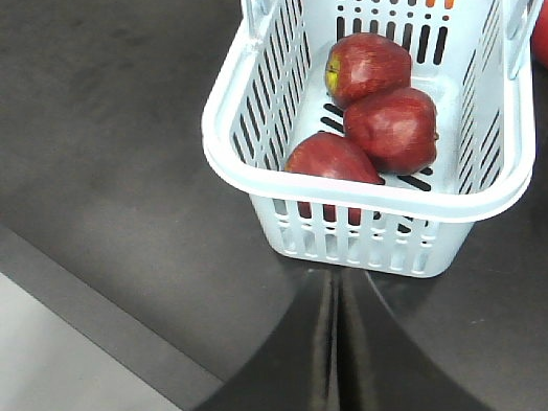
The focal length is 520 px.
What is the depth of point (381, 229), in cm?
34.3
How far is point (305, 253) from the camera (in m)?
0.40
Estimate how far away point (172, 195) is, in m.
0.46
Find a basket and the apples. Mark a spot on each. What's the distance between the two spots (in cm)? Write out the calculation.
Basket: pixel (356, 244), depth ≈ 37.2 cm
Apples: pixel (328, 158), depth ≈ 38.6 cm
Difference in the image plane ≈ 6.5 cm
Depth difference = 38.6 - 37.2 = 1.4 cm
Straight-line distance = sqrt(difference in the image plane^2 + depth difference^2) = sqrt(6.5^2 + 1.4^2) = 6.6 cm
